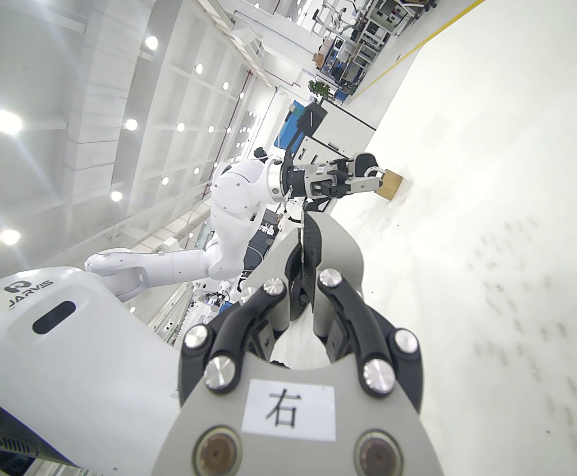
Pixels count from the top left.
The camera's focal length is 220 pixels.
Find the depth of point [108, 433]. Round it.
28 centimetres

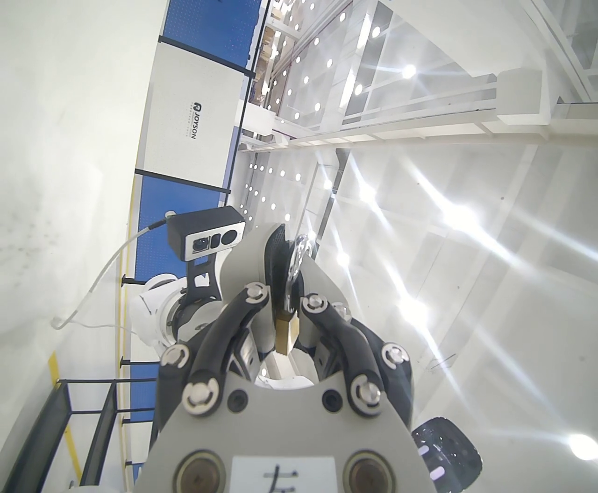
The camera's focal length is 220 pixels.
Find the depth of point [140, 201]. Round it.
255 centimetres

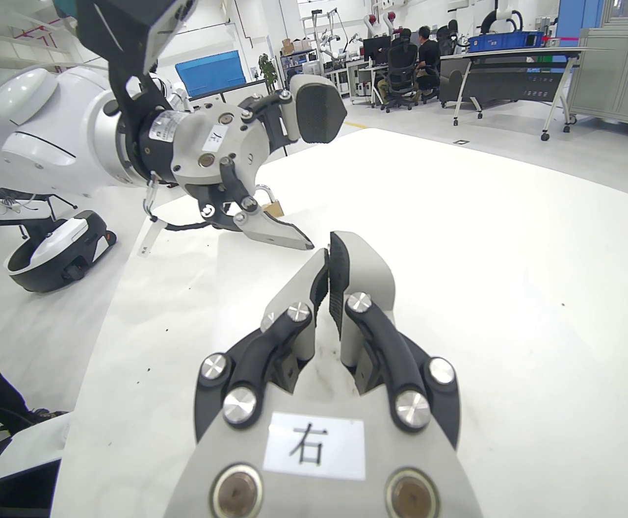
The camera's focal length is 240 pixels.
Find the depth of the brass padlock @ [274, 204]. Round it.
33 centimetres

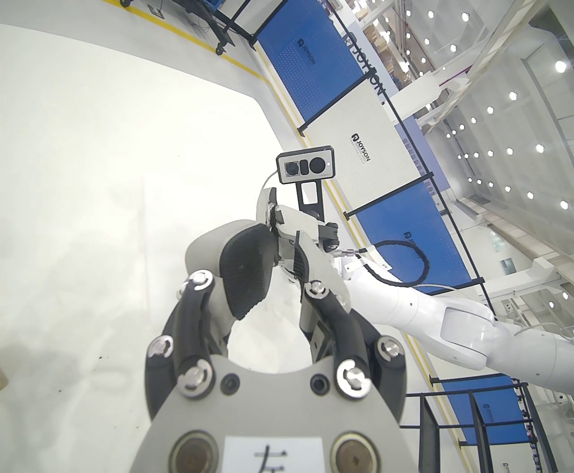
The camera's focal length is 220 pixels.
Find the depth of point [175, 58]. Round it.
159 centimetres

